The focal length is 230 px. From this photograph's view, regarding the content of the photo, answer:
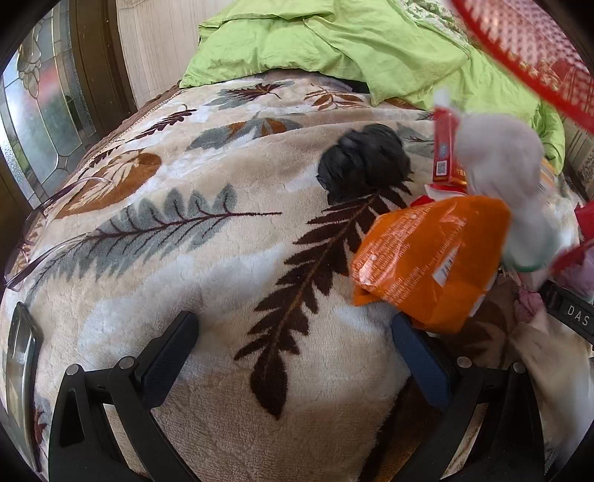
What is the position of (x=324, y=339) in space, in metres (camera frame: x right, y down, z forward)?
(0.013, 0.043, 0.100)

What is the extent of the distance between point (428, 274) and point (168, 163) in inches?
9.34

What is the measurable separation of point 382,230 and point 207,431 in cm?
12.2

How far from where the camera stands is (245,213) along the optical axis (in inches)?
5.99

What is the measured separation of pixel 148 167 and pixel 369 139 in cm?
21.5

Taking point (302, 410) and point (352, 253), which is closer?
point (302, 410)

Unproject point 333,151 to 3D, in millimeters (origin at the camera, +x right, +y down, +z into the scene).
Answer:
(27, -68, 151)

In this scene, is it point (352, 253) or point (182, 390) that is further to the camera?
point (352, 253)

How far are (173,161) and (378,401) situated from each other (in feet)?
0.83

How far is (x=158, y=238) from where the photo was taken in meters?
0.14

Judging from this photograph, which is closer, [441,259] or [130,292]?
[441,259]

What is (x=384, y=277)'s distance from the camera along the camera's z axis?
9.1cm

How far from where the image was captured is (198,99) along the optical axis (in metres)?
0.35

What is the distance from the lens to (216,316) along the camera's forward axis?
106mm

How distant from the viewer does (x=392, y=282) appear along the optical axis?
0.289 feet

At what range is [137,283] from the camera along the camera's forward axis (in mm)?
115

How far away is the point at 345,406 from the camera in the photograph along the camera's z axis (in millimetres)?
79
